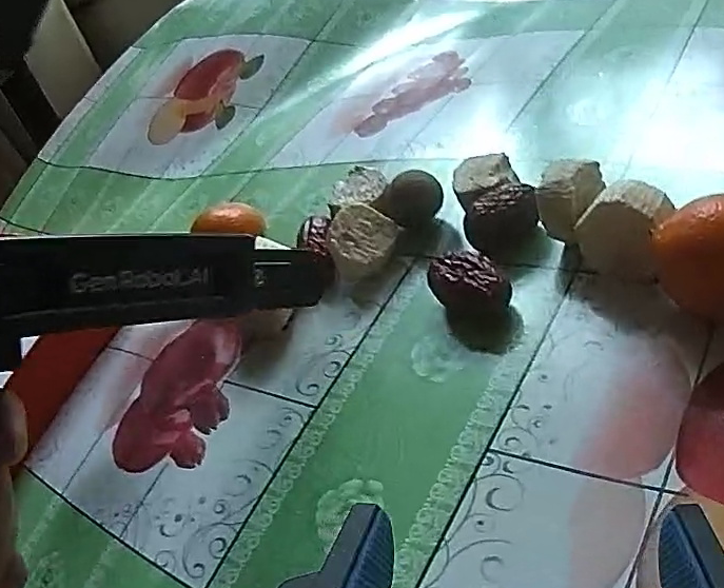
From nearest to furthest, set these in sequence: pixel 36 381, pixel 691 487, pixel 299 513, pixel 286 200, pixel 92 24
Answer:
pixel 691 487 < pixel 299 513 < pixel 36 381 < pixel 286 200 < pixel 92 24

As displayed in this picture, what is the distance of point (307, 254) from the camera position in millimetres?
216

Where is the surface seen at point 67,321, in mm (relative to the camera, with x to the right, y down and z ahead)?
(-61, 4, 124)

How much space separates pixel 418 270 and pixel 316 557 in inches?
4.25

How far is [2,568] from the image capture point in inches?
6.04

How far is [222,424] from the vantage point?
0.22 metres

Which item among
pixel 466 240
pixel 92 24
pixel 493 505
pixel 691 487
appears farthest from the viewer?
pixel 92 24

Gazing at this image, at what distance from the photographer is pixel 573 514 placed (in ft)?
0.46

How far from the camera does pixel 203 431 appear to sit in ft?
0.71

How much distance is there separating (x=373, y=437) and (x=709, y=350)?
0.319 feet

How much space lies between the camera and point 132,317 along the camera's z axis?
0.14 meters

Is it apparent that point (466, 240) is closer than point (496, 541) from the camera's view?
No

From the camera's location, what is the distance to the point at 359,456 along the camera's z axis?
18.1cm

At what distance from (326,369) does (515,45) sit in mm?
232

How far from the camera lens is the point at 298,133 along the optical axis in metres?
0.37

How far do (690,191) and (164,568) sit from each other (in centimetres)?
21.3

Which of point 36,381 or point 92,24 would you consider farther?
point 92,24

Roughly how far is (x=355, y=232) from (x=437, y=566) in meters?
0.13

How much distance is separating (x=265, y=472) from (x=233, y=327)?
77 mm

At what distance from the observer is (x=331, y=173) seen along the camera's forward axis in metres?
0.31

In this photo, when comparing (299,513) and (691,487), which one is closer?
(691,487)

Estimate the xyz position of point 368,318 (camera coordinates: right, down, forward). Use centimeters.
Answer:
(0.2, 0.8, 22.3)

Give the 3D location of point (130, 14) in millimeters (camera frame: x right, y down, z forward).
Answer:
(-785, -893, 1874)
